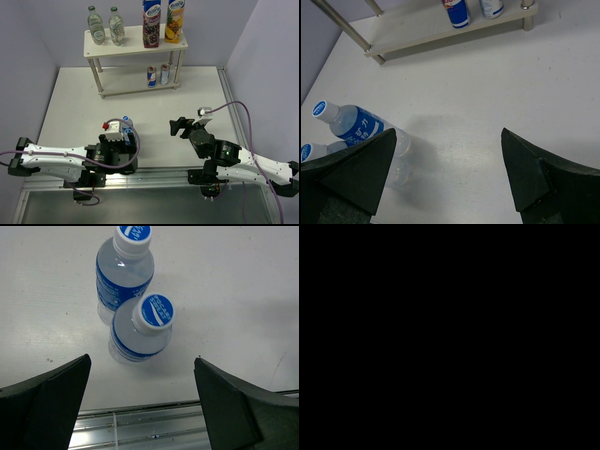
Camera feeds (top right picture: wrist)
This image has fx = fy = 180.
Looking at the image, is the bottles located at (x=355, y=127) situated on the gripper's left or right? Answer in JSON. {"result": "left"}
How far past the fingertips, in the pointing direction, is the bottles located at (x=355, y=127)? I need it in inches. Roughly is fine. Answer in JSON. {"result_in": 4}
